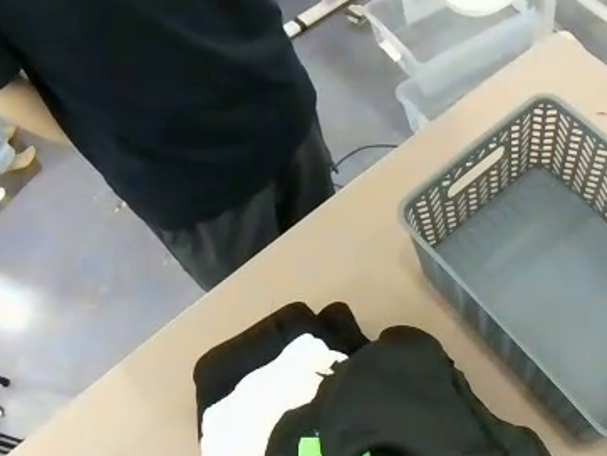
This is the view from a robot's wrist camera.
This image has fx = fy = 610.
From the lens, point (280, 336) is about 0.604 m away.
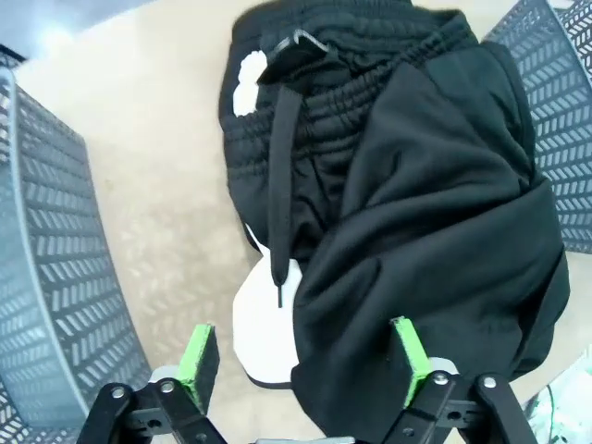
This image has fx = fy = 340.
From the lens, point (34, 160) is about 0.165 m away.
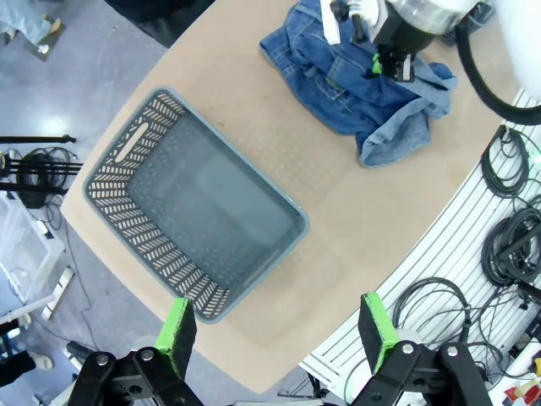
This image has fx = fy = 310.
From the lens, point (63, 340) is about 1.561 m away.
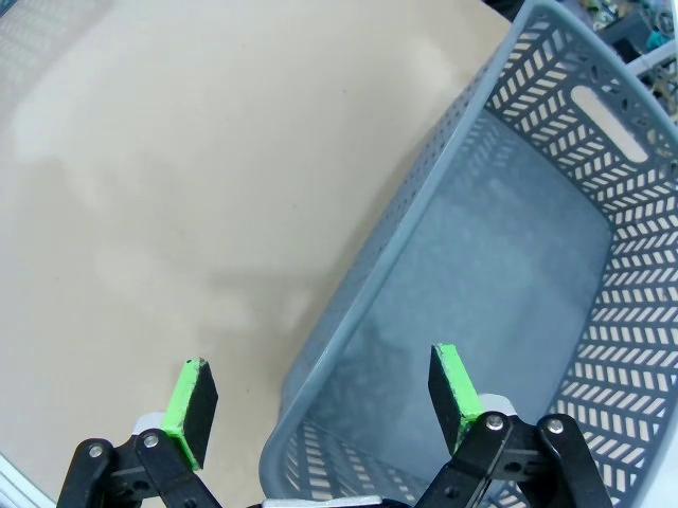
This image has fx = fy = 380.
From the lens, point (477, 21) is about 0.310 m away.
